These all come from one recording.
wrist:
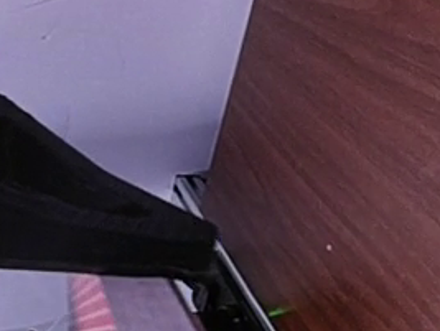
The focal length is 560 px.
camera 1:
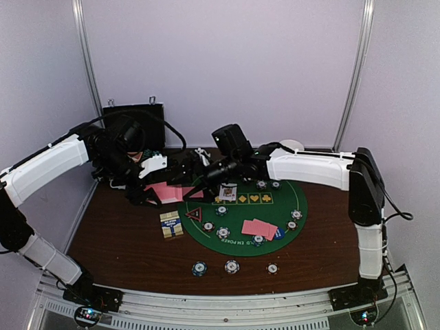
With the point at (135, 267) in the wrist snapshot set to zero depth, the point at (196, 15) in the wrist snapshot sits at 42.3 cm.
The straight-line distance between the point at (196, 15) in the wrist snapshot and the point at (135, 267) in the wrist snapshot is 45.4 cm.
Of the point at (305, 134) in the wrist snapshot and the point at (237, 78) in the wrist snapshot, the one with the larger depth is the point at (237, 78) in the wrist snapshot.
